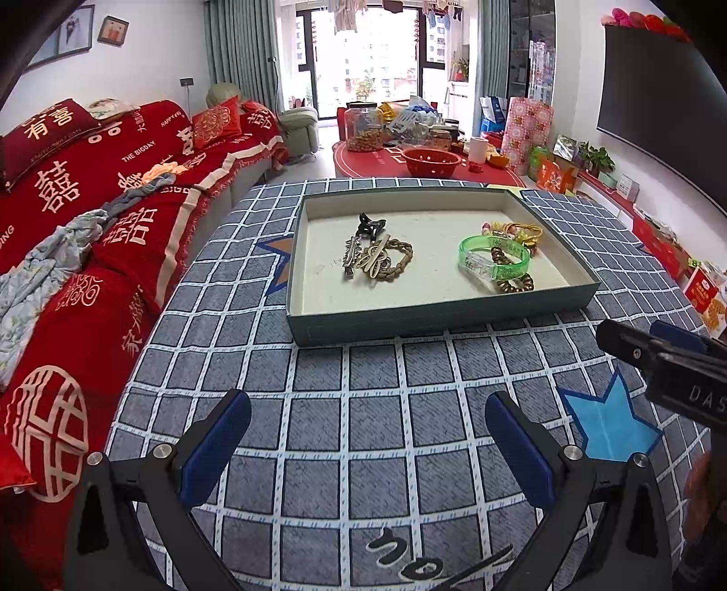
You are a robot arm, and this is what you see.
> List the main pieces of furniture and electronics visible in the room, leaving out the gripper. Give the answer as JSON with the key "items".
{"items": ["sofa", "table with a checked cloth", "table with a red top", "armchair", "wall-mounted television"]}
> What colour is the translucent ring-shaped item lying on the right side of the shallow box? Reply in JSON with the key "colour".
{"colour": "green"}
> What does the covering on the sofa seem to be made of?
It seems to be made of fabric.
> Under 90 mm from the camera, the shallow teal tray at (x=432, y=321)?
no
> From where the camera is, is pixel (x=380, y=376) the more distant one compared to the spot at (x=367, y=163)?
no
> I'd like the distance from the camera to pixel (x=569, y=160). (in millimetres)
1735
